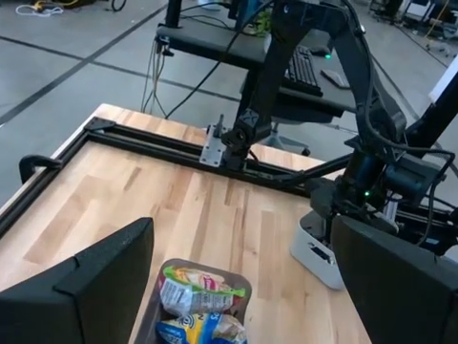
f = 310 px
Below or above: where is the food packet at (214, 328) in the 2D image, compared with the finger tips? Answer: below
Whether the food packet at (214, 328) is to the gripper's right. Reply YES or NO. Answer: NO
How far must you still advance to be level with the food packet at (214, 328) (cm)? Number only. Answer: 19.6
